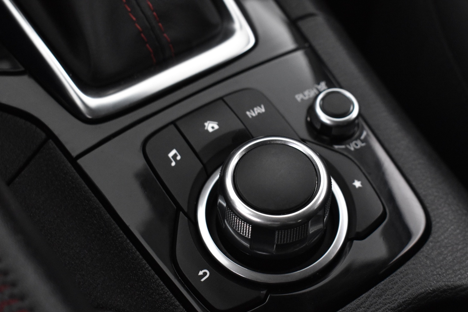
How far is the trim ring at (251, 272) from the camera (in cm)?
28.6
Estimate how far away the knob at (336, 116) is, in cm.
30.7
